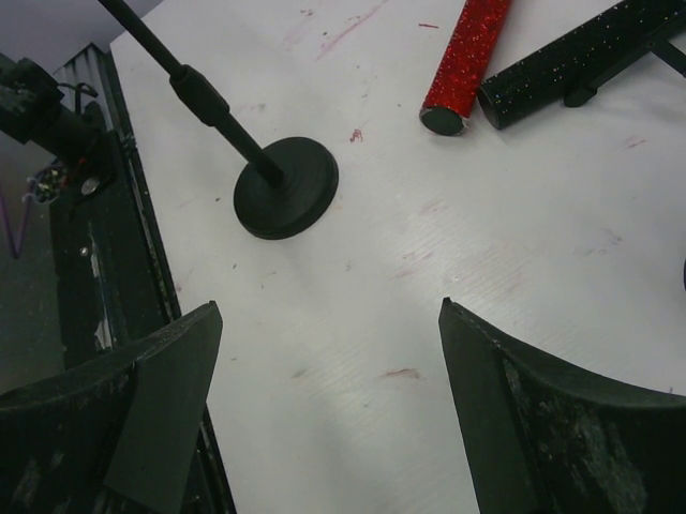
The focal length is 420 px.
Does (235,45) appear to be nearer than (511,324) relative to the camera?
No

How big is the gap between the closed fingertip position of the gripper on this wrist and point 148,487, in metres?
0.07

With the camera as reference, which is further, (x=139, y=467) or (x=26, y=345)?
(x=26, y=345)

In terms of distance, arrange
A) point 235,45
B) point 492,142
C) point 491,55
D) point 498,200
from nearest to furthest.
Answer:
point 498,200, point 492,142, point 491,55, point 235,45

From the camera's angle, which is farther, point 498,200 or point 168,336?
point 498,200

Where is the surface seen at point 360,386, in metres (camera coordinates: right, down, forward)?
(0.011, 0.092, 0.304)

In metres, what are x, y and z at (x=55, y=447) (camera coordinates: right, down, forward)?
(-0.045, 0.029, 0.065)

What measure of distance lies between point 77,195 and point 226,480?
1.418 feet

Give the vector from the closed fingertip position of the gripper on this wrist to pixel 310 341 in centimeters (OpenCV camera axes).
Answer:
(-2.2, 4.5, 18.6)

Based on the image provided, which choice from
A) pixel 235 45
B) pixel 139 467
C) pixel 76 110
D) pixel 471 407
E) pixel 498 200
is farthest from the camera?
pixel 76 110

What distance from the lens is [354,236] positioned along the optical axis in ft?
1.18

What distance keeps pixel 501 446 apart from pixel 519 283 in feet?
0.71

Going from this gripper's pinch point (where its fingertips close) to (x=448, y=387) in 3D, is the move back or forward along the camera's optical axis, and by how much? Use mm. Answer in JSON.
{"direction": "forward", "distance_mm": 132}

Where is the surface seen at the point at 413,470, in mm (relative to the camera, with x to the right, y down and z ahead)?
(43, 136, 268)

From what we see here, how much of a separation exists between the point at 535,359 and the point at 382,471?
218 millimetres

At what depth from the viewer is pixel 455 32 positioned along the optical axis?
36.6cm

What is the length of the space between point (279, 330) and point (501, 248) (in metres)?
0.19

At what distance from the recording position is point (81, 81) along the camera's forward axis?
69.6cm

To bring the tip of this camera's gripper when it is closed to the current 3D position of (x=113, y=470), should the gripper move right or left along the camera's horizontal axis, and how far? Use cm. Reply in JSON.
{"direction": "left", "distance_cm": 3.9}

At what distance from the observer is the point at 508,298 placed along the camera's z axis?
289mm

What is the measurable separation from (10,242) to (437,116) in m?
0.59

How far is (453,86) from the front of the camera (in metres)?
0.34

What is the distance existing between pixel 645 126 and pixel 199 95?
320mm

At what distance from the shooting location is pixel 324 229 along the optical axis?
375 millimetres

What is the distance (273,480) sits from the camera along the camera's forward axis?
0.986ft

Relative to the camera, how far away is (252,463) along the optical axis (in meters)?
0.31

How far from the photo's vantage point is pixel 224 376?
1.158 ft
